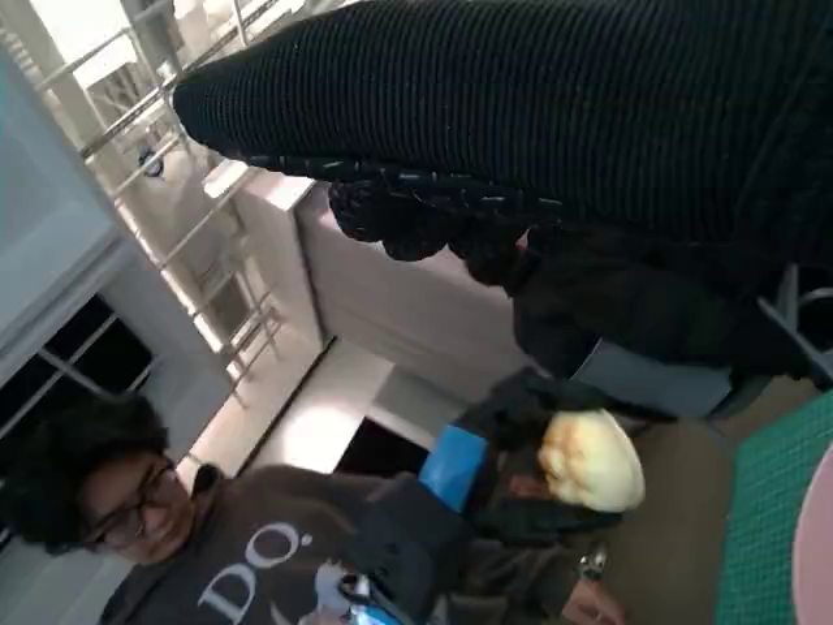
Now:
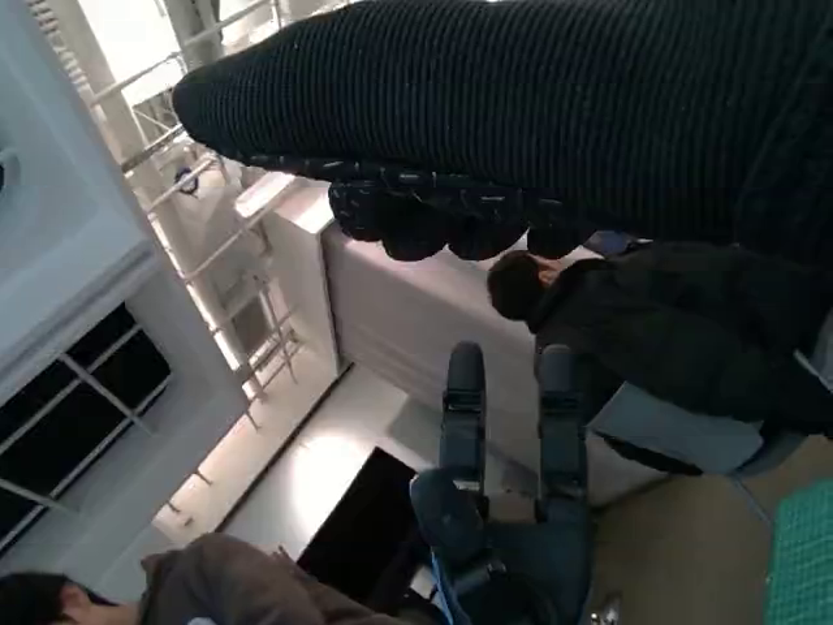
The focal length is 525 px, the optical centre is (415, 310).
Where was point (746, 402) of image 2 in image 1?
[715, 351]
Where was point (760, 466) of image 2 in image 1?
[730, 410]
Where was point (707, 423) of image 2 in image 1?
[679, 373]
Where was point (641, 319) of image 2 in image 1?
[613, 277]
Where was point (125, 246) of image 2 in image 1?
[94, 235]
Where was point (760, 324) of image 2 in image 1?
[726, 275]
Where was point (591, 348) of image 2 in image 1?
[567, 308]
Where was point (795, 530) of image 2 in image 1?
[751, 467]
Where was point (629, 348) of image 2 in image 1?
[603, 306]
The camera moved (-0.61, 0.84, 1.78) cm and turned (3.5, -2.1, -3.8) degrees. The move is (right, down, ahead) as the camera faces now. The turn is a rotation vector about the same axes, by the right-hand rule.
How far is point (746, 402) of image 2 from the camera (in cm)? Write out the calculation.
Same point in image 1: (715, 351)
Lens distortion: small
With the camera's turn undone = (715, 351) rotated by (-3.5, 2.1, 3.8) degrees = (739, 406)
Disparity in x = 739 - 746 = -7 px, too small to triangulate
Depth by eye ~ 111.3 cm
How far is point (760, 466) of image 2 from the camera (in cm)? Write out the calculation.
Same point in image 1: (730, 410)
Lens distortion: small
With the camera's turn undone = (730, 410) rotated by (-3.5, 2.1, 3.8) degrees = (753, 469)
Disparity in x = 753 - 760 = -7 px, too small to triangulate
Depth by eye ~ 129.0 cm
